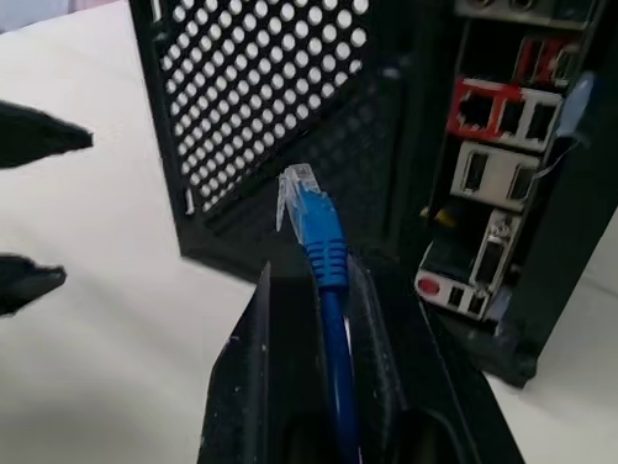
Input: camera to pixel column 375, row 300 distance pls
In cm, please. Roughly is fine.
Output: 7 cm
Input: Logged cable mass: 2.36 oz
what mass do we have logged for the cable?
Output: The cable's logged mass is 2.36 oz.
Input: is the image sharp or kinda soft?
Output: Somewhat soft and grainy
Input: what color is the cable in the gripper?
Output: Blue
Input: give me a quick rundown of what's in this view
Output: A gripper is holding a network-type cable with a clear plastic plug, pointed toward a dark computer-style case. The case has a perforated panel on one side and a column of ports on the other. It's all on a pale surface, with two dark pointed tips poking in from the left edge.
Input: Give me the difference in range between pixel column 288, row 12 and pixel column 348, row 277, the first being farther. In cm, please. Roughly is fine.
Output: 8 cm
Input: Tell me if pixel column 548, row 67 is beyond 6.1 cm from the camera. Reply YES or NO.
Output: YES
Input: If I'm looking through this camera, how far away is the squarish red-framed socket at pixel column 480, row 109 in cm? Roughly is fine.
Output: 16 cm
